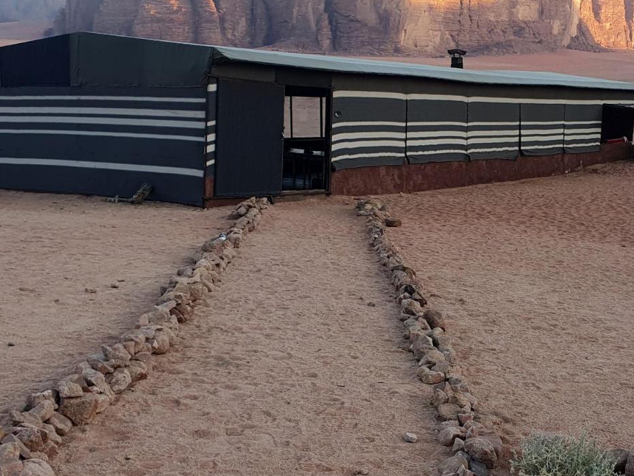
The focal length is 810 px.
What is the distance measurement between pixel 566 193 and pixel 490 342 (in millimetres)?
11837

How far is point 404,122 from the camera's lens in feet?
52.9

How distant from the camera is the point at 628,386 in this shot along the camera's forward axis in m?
5.54

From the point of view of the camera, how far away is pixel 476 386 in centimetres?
546

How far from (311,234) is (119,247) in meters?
2.66

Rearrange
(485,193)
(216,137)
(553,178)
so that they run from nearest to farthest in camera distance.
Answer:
(216,137) → (485,193) → (553,178)

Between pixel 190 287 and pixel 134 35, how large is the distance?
2959 inches

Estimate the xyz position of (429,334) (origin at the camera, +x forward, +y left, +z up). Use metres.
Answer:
(6.19, -0.86, -0.74)

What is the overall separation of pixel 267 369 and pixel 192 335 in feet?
3.14

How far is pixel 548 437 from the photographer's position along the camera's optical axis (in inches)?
164

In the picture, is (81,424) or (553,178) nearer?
(81,424)

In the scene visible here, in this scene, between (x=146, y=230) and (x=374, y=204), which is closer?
(x=146, y=230)

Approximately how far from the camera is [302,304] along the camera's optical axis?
735 centimetres

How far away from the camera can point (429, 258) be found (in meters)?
9.79

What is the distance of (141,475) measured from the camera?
157 inches

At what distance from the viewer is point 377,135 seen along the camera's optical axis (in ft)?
51.0

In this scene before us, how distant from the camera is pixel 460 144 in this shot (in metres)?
17.7

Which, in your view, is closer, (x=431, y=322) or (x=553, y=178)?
(x=431, y=322)

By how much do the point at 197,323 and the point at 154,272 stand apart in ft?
6.10

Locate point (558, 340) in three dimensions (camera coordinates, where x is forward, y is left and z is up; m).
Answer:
(6.60, -1.98, -0.84)

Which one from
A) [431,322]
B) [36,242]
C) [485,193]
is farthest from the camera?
[485,193]

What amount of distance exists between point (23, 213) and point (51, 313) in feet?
19.3

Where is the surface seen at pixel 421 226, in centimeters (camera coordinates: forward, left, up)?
(1232, -160, 18)
